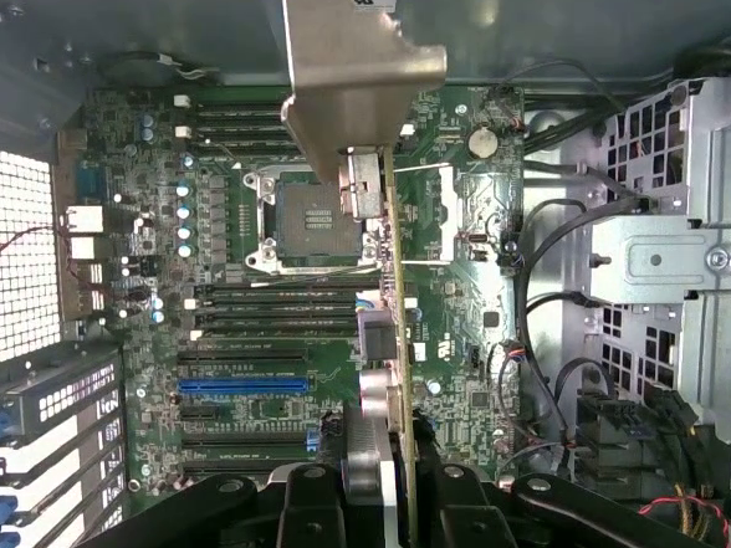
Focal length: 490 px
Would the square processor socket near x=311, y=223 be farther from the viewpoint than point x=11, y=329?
Yes.
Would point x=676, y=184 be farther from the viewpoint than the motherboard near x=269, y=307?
No.
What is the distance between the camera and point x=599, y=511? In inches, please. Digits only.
3.7
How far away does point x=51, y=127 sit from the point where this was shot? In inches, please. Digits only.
10.8
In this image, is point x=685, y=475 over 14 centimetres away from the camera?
Yes.
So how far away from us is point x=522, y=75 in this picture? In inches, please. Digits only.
12.8
